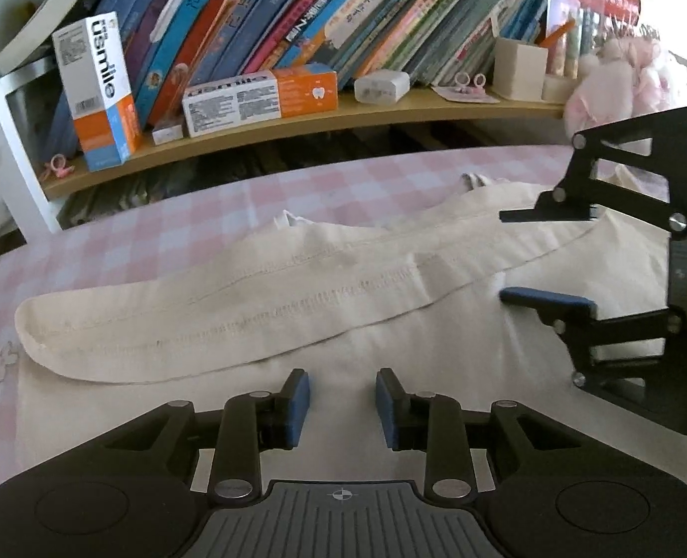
lens-to-pixel x=266, y=52 distance (cm)	31.4
camera-to-pixel x=581, y=290 distance (cm)	17.9
pixel x=141, y=240 depth (cm)	25.8
